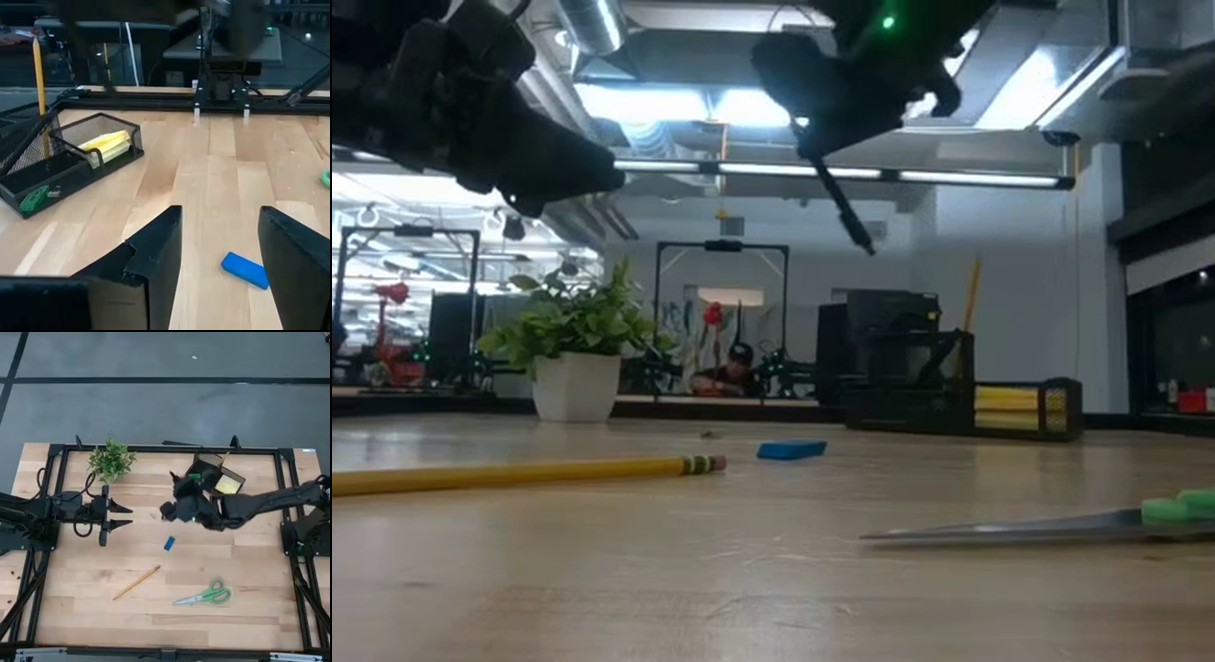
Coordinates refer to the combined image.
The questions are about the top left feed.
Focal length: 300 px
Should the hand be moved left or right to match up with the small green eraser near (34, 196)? left
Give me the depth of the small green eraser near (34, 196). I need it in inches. 14.5
